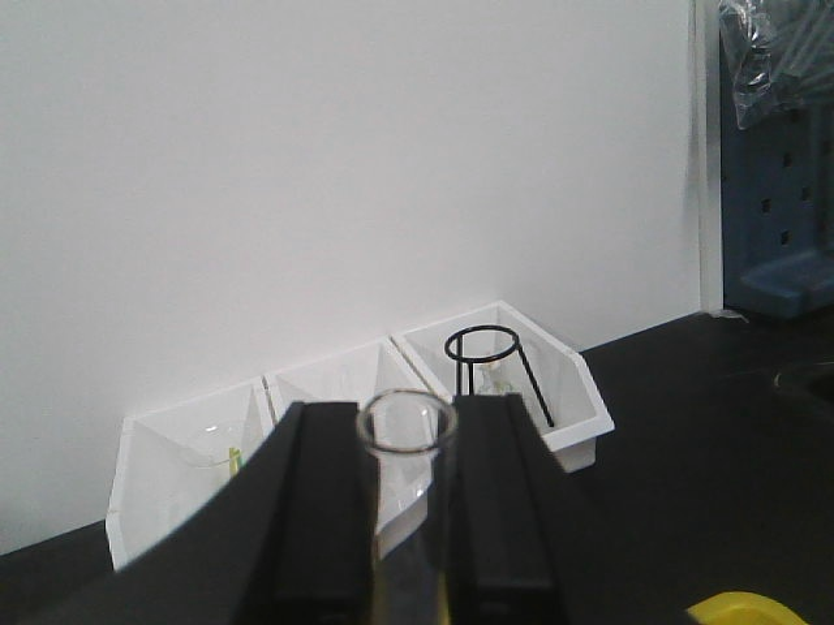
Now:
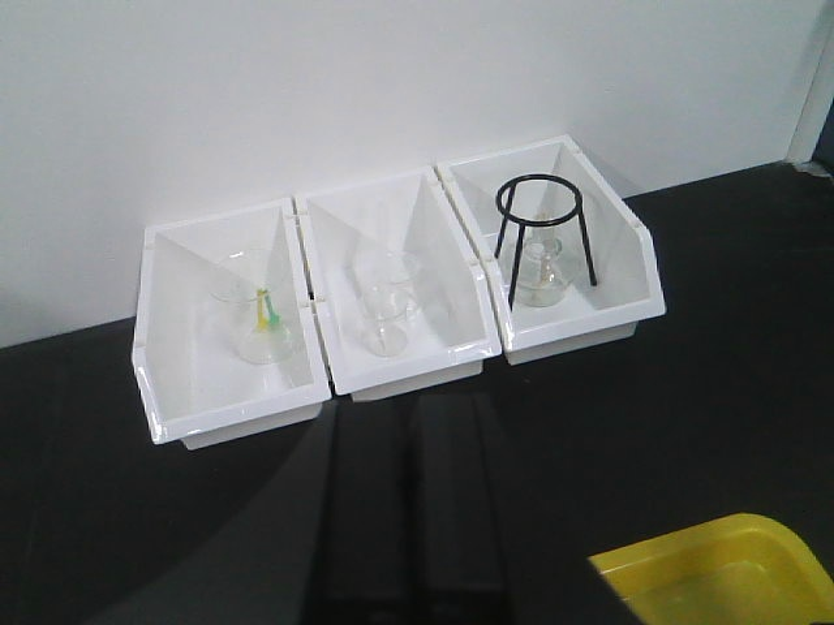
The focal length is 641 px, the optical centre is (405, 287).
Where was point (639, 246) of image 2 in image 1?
[576, 372]
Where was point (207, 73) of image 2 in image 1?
[186, 267]
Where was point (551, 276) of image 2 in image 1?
hidden
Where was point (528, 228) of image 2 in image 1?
[477, 368]
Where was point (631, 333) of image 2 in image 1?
[593, 460]
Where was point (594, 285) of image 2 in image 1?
[552, 426]
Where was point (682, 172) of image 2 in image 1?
[613, 328]
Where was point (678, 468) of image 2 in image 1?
[658, 572]
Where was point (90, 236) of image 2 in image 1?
[70, 430]
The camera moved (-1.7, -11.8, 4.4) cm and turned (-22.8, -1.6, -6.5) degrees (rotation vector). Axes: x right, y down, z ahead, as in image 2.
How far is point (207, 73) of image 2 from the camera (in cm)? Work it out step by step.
Same point in image 1: (186, 267)
Lens distortion: small
Corrected for the turn = (186, 267) rotated by (22.8, 1.6, 6.5) degrees = (203, -32)
Parallax in y = -32 - 73 = -105 px
Pixels from centre = -32 - 287 = -319 px
Depth = (focal length * move down - pixels from centre * move ahead) / parallax = (641 * (-11.8) - (-319) * 4.4) / (-105) = (-7563.8 - (-1403.6)) / (-105) = -6160.2 / (-105) = 58.7 cm
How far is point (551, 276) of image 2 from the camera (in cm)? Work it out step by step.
Same point in image 1: hidden, so can't triangulate
Depth by eye ~ 66.7 cm
